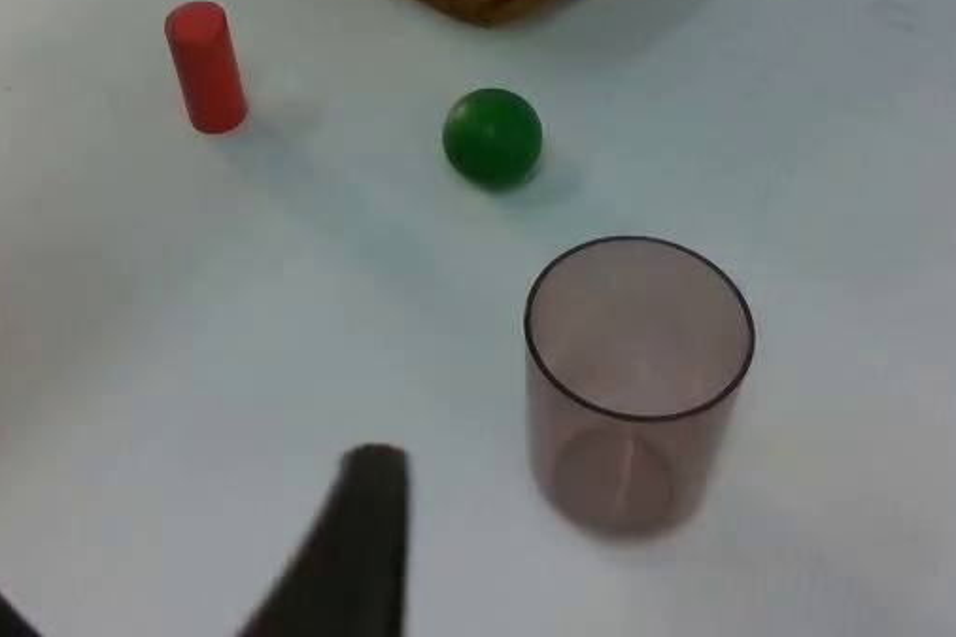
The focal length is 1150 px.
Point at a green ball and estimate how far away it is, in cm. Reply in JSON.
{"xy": [494, 127], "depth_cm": 49.8}
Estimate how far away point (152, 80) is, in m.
0.587
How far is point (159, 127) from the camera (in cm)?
56.5
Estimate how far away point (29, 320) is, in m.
0.494
